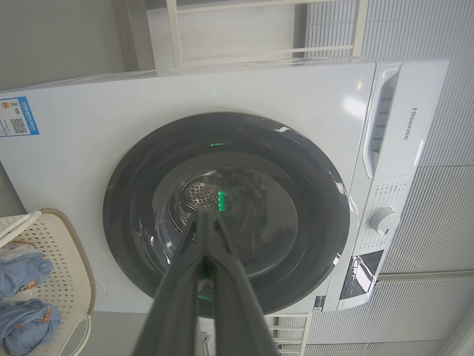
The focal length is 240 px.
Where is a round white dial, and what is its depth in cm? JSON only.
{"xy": [384, 219], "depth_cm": 49.1}
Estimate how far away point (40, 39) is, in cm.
62.0
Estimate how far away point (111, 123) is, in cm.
42.8
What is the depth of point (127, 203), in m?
0.47
